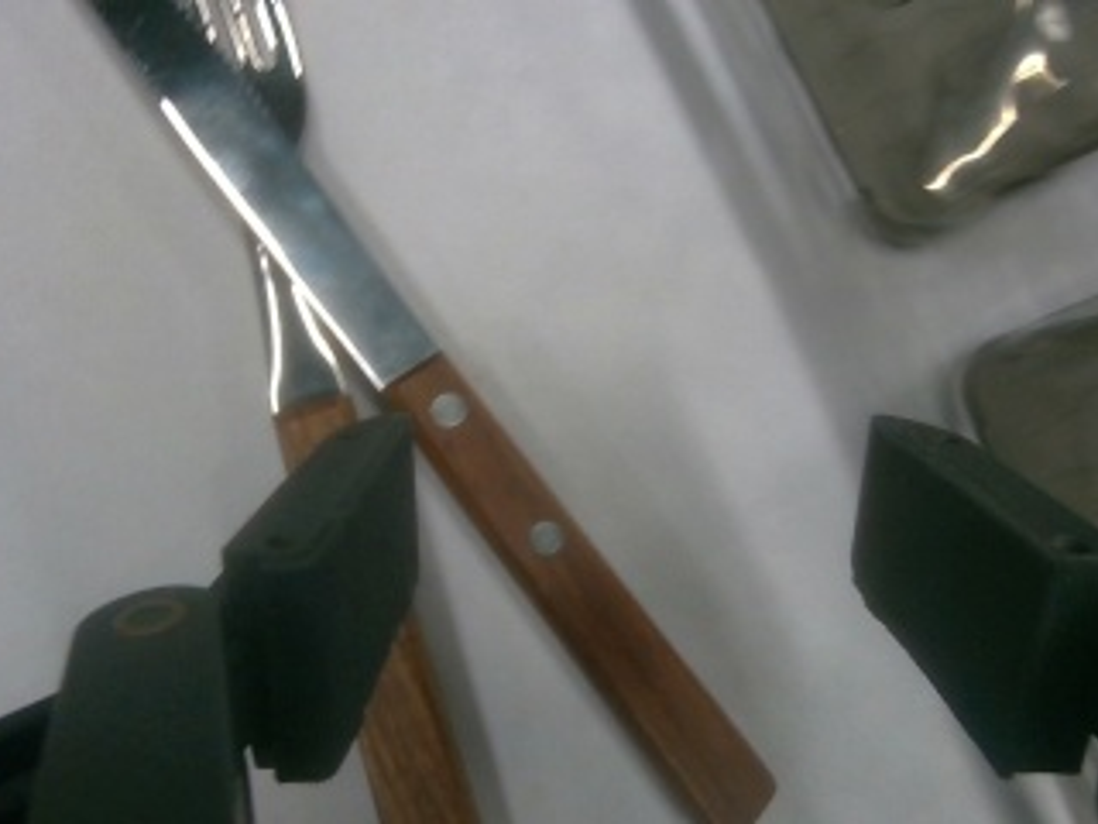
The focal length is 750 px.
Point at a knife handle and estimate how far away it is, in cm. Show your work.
Position in the image: (633, 664)
Opposite edges: (548, 620), (610, 571)
Span in pixels = √((610 - 548)² + (620 - 571)²) = 79 px
True span ≈ 1.4 cm
Distance = focal length × true span / span in pixels = 750 × 1.4 / 79 = 13.3 cm
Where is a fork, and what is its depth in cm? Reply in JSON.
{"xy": [406, 739], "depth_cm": 12.4}
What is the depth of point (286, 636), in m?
0.066
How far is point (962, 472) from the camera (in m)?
0.080
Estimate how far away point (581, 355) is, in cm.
14.2
